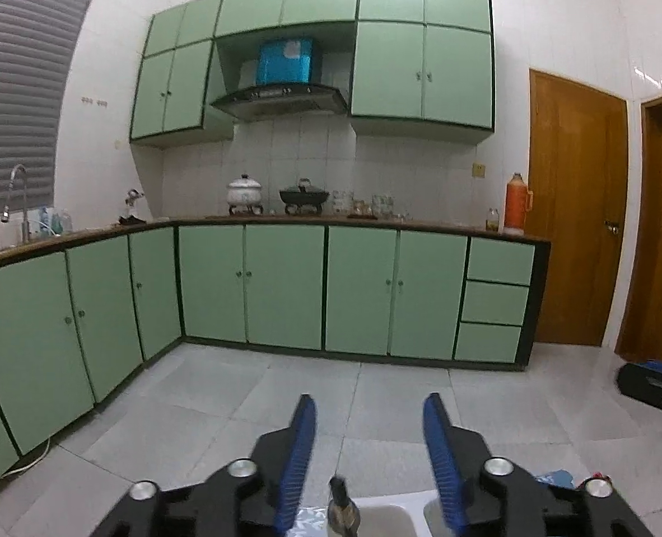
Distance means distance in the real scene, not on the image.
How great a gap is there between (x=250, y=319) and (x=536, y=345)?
199.2 cm

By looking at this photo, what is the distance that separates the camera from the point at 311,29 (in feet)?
5.753

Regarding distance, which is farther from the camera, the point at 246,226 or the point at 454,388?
the point at 246,226

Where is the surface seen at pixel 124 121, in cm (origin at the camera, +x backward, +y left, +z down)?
(-194.0, 146.6, -107.6)

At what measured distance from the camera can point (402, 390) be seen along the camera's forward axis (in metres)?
1.584

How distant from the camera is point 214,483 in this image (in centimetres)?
7.0

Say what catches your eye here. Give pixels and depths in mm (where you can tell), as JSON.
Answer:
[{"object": "dark-handled utensil", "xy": [347, 527]}, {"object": "pale tiled floor", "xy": [326, 392], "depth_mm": 1571}]

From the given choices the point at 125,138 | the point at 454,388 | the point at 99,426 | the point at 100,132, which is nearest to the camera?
the point at 99,426

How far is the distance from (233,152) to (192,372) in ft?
5.093

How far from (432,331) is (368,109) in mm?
1268

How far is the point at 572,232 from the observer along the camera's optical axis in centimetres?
203.2

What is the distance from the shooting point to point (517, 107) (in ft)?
6.382

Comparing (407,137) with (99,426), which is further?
(407,137)

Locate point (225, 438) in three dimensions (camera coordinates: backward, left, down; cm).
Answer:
(-118.7, 43.0, 65.0)

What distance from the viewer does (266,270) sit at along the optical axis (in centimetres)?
189.7

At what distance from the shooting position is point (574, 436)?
1100 mm

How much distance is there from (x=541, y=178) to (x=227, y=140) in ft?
7.411

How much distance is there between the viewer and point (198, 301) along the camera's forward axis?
2.017 m
